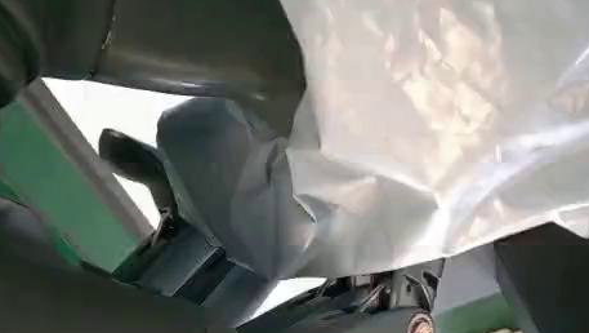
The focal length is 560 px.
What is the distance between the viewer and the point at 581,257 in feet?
0.797

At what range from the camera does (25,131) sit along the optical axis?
237mm

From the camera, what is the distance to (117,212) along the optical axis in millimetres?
268

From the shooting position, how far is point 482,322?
1.194ft

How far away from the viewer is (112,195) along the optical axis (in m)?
0.261

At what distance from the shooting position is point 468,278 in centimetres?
28.0
